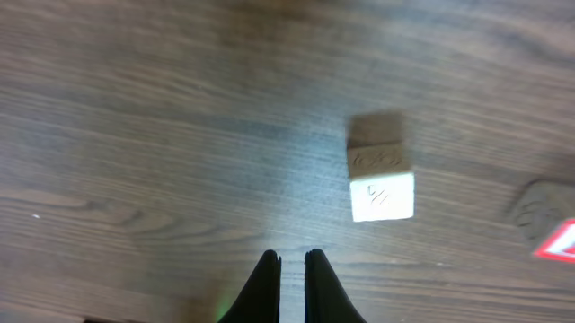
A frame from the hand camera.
Q1. Tell me whether the spot at pixel (x=394, y=203) is closer to the camera than the spot at pixel (x=413, y=172). (yes/no)
A1. yes

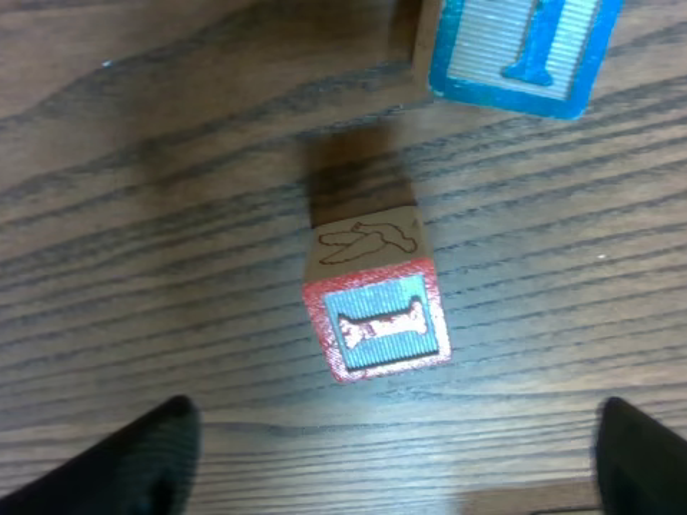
Q2. Tell me whether the spot at pixel (x=13, y=133) is closer to the camera than the spot at pixel (x=133, y=374). (yes/no)
A2. yes

